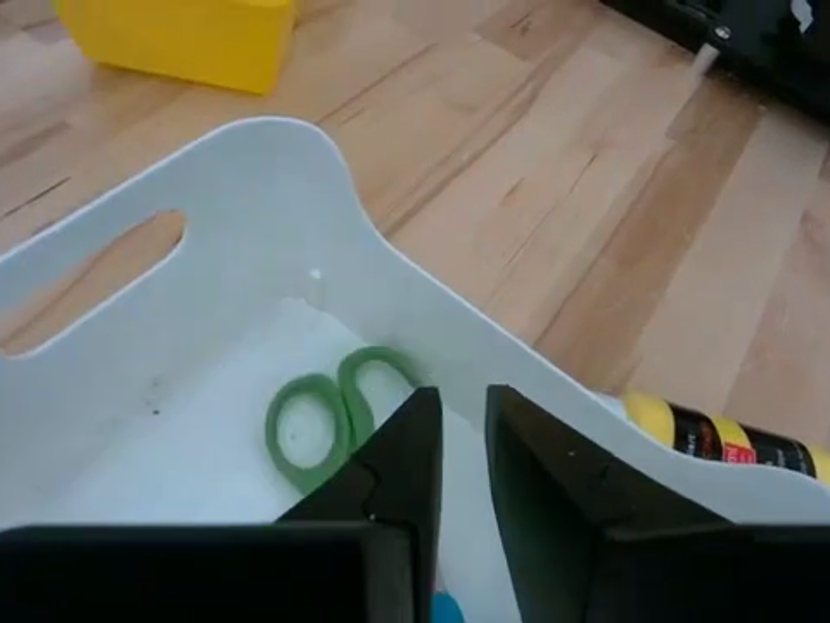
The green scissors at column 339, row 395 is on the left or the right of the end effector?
Left, no doubt.
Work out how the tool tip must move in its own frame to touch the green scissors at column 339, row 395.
Move 1.5 inches left, 1.5 inches down and 3.1 inches forward.
